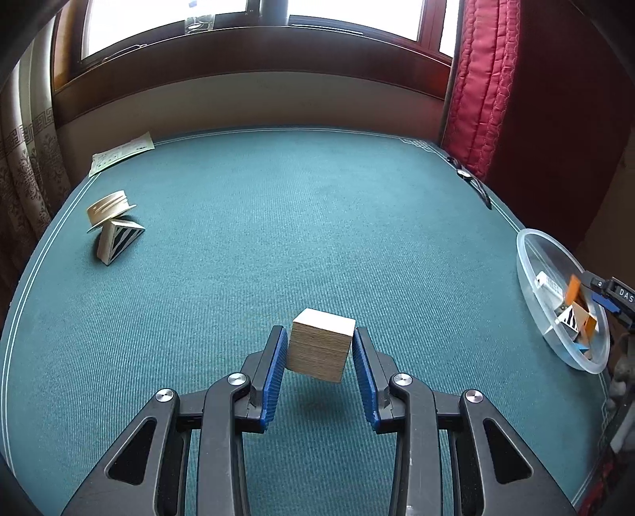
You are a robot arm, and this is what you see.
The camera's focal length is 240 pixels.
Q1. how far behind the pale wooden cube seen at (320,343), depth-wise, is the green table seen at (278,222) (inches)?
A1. about 4.7 in

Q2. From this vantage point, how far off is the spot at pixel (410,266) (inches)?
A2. about 8.5 in

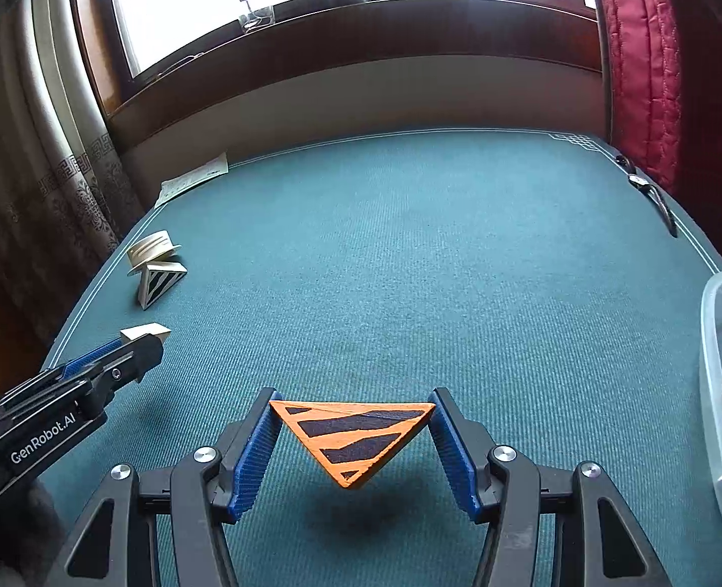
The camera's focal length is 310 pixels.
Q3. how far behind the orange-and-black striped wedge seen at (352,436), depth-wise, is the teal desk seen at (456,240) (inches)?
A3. about 5.4 in

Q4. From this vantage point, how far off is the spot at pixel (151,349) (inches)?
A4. about 5.5 in

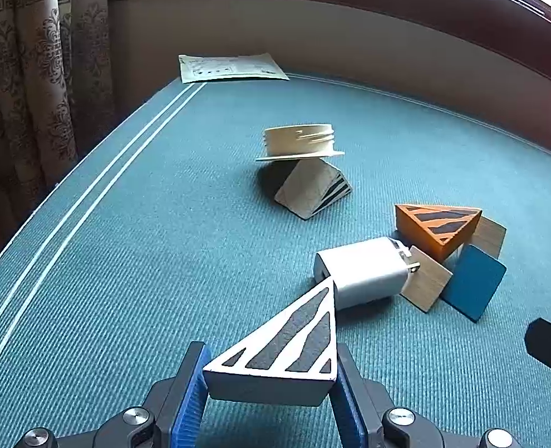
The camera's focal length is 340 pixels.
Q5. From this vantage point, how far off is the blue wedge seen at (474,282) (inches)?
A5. about 7.1 in

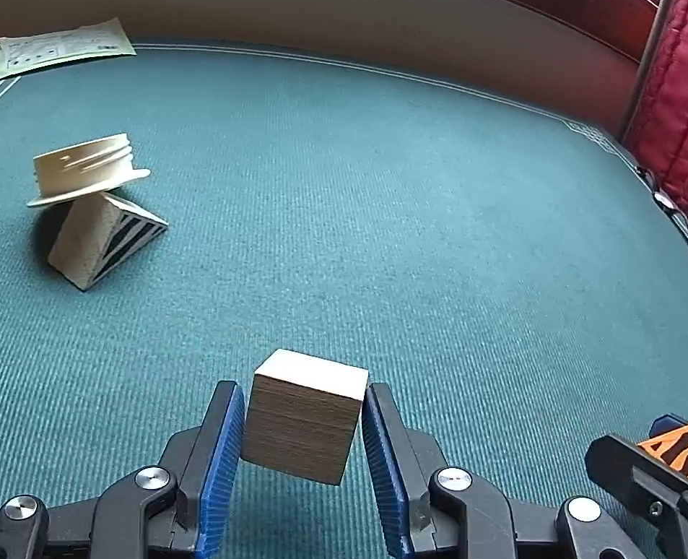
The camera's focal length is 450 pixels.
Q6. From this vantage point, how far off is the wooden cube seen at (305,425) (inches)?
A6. about 4.5 in

